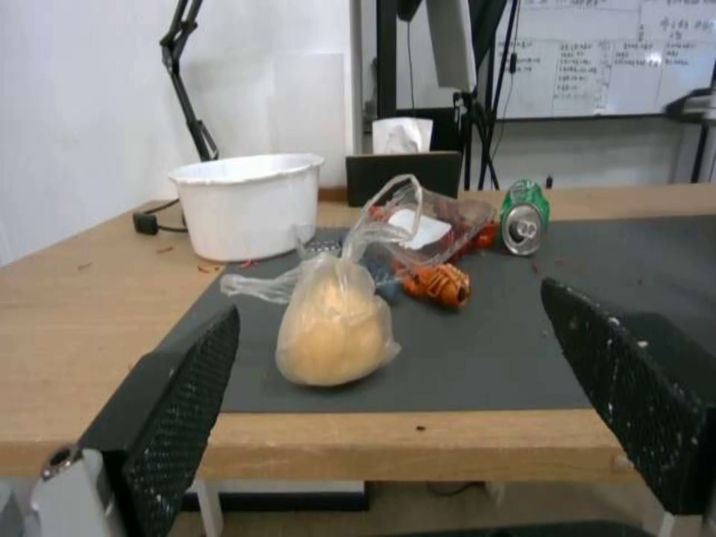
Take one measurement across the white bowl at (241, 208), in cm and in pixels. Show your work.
True span ≈ 18.5 cm
Edges: (184, 215), (317, 200)
Span in the image = √((317 - 184)² + (215 - 200)²) = 134 px
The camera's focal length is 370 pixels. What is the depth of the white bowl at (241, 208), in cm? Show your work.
Distance = focal length · true span / span in the image = 370 · 18.5 / 134 = 51.1 cm
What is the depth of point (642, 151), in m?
2.67
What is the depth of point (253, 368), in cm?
30.6
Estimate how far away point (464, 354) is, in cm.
30.6
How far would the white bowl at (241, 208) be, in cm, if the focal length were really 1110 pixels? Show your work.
Distance = focal length · true span / span in the image = 1110 · 18.5 / 134 = 153.2 cm
